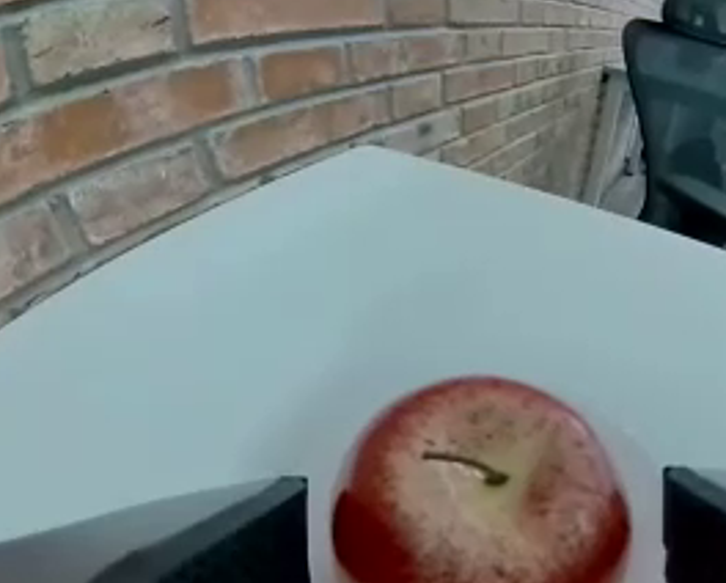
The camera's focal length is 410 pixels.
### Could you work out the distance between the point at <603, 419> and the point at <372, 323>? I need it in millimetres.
138

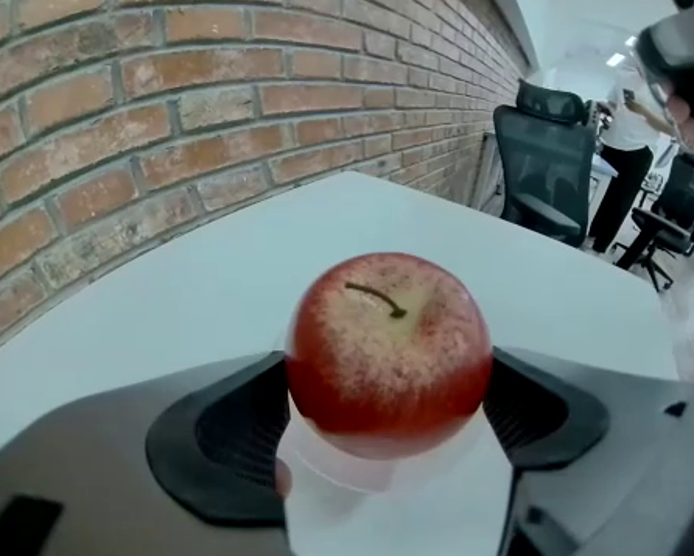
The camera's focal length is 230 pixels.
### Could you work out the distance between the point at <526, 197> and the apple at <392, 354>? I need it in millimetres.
648

